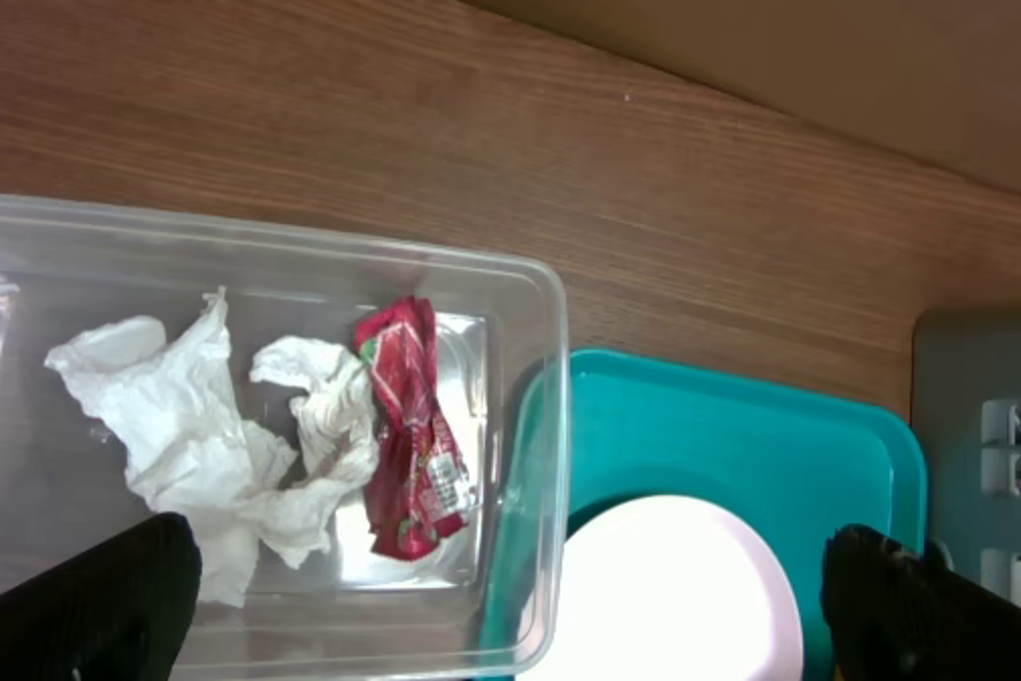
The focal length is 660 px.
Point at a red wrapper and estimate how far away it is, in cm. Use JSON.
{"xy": [419, 488], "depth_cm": 34.4}
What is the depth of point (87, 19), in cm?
37.5
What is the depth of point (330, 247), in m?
0.296
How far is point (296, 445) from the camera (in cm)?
34.9
